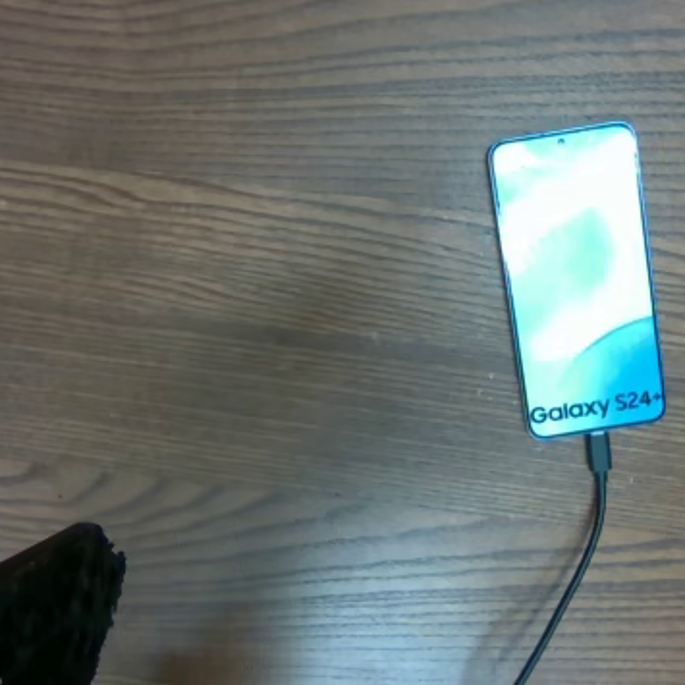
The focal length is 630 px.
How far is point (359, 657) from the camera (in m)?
0.359
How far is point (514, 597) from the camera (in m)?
0.355
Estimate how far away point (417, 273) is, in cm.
33.3
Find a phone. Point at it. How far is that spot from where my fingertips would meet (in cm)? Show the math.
Where the fingertips would meet: at (414, 560), depth ≈ 9.5 cm
Phone: at (566, 174), depth ≈ 31.9 cm
Forward = object depth - fingertip depth = 31.9 - 9.5 = 22.4 cm
Right of the fingertips ≈ 7.5 cm
Down from the fingertips ≈ -11.7 cm
Straight-line distance = √(forward² + right² + down²) = √(22.4² + 7.5² + (-11.7)²) = 26.4 cm
